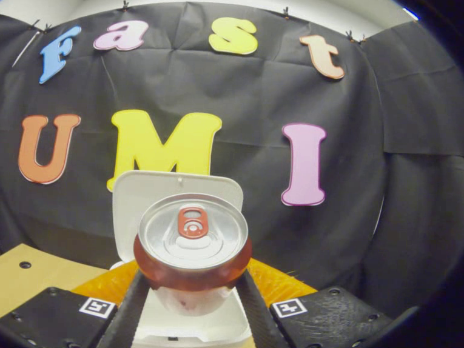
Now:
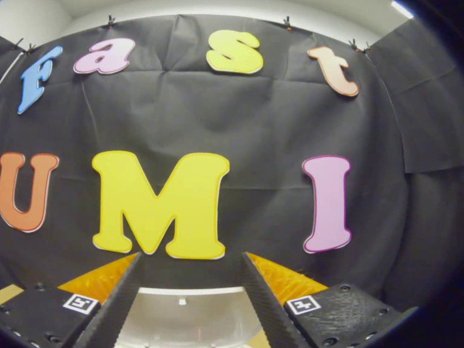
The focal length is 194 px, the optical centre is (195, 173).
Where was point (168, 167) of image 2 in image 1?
[173, 123]
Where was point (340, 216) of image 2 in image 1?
[315, 175]
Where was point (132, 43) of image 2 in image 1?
[146, 25]
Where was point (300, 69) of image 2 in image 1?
[291, 53]
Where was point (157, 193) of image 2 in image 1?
[163, 142]
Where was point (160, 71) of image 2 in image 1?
[169, 50]
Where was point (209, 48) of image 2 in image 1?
[212, 32]
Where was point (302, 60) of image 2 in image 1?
[294, 45]
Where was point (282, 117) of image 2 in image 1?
[269, 90]
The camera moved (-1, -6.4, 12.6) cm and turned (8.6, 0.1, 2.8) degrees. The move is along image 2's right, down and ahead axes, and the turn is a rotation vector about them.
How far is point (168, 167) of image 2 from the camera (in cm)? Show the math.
In image 1: (173, 123)
Lens distortion: too large to triangulate
Depth ≈ 45.8 cm
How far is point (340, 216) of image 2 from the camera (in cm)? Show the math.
In image 1: (315, 175)
Lens distortion: too large to triangulate
Depth ≈ 40.8 cm
